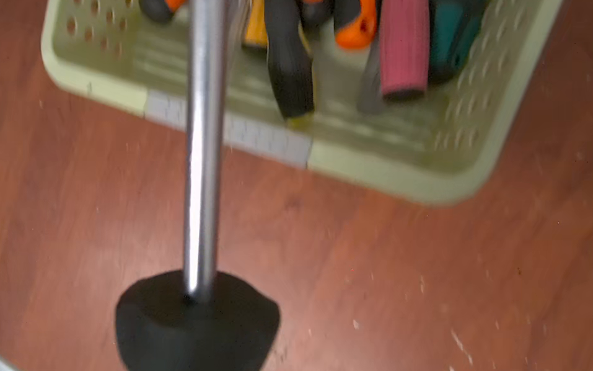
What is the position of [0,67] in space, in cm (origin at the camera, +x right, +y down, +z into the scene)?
(-23.1, -8.9, 28.8)

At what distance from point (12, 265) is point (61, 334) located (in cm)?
6.7

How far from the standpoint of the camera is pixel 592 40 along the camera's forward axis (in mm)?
261

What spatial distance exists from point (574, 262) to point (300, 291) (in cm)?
14.4

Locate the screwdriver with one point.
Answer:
[197,340]

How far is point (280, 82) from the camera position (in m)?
0.236

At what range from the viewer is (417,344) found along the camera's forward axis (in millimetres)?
270

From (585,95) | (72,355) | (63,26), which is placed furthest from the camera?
(72,355)

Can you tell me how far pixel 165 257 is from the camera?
0.280 meters

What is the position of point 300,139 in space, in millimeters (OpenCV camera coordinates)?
(0, -18, 186)

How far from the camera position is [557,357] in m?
0.266

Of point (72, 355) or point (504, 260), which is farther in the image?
point (72, 355)

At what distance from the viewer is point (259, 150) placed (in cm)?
18.9

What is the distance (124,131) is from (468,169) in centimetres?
21.2

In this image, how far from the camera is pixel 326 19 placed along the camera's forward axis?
0.250 metres

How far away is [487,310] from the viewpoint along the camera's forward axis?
10.52 inches

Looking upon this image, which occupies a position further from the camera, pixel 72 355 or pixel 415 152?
pixel 72 355

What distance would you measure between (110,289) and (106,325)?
0.086ft
